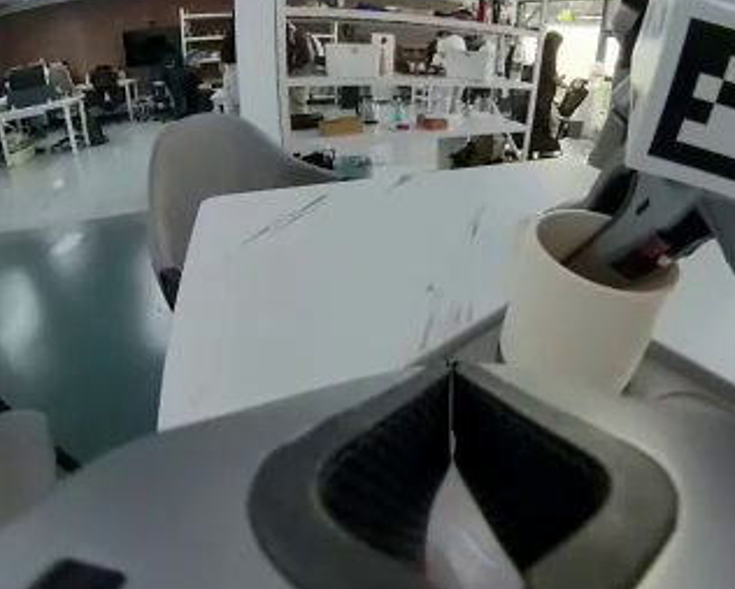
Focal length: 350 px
estimated 3D distance, the cup near <580, 303> to the spot at <443, 315> (centimetres) = 15.1
far object the spot at <443, 315> vs the cup near <580, 303> = spot at <443, 315>
camera-to-spot at <554, 310> distance (centimetres) = 16.1
the spot at <319, 224> camera distance (centimetres) = 42.0
deeper object, the spot at <605, 296> vs the spot at <122, 194> = spot at <122, 194>
farther item, the spot at <640, 324> vs the spot at <710, 373> = spot at <710, 373>
